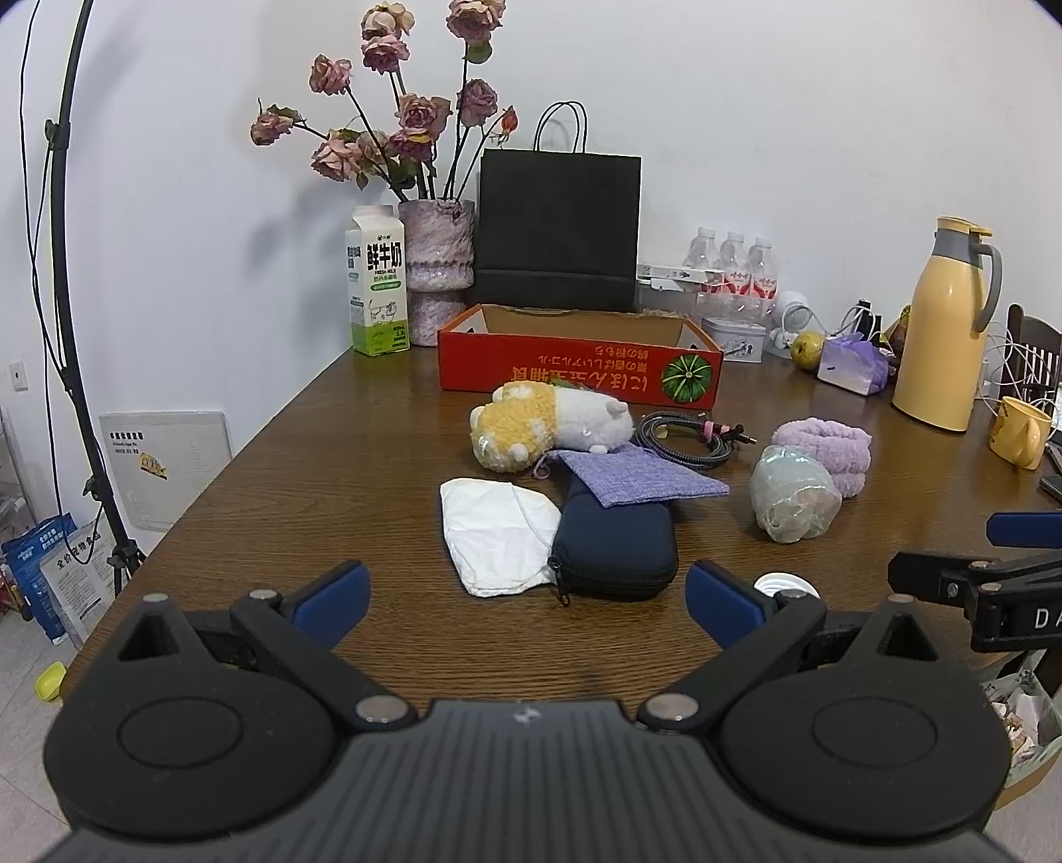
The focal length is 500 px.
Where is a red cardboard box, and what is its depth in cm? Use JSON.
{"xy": [636, 358], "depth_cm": 54.1}
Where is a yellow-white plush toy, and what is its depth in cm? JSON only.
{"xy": [529, 417], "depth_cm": 38.7}
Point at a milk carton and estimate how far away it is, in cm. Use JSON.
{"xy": [374, 241], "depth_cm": 67.3}
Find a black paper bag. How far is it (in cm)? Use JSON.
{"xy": [558, 217], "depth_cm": 72.4}
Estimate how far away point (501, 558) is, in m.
0.282
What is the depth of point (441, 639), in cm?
23.6
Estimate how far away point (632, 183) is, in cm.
69.2
